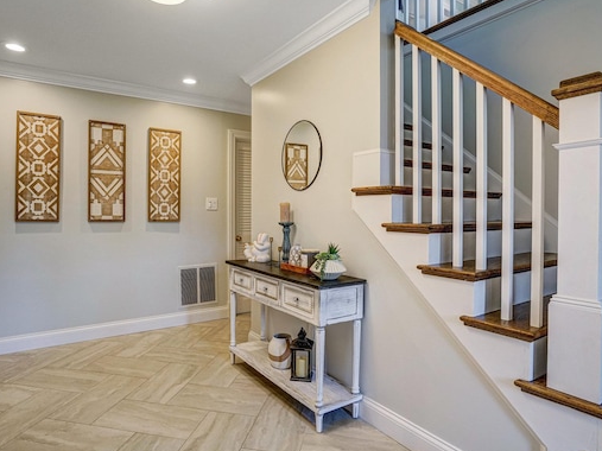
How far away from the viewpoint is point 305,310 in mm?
2160

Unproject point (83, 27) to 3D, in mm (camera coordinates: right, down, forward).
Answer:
(-1424, -1295, 2454)

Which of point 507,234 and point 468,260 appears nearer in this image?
point 507,234

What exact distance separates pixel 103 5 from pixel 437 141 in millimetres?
2037

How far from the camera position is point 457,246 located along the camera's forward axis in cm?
178

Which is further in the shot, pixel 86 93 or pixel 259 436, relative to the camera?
pixel 86 93

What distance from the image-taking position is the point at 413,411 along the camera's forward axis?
1.98m

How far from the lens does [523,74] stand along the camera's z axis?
2381 millimetres

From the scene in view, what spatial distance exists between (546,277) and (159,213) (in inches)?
128

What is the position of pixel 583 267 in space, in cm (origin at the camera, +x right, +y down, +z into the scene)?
(95, 14, 131)

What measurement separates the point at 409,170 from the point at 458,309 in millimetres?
933

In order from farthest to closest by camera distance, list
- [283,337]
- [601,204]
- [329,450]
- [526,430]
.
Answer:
[283,337], [329,450], [526,430], [601,204]

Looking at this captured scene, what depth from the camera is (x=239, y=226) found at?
4337 millimetres

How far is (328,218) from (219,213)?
6.65ft

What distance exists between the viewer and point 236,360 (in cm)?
309

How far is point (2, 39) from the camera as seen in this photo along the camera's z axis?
8.63 ft

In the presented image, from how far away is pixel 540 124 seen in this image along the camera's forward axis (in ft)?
4.75

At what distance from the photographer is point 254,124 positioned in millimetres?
3266

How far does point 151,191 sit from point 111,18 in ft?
5.70

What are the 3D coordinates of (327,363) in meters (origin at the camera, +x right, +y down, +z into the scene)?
(0.17, 0.91, 2.55)

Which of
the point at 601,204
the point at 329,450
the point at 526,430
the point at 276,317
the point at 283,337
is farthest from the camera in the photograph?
the point at 276,317

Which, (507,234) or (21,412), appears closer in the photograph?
(507,234)

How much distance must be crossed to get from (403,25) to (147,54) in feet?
6.26
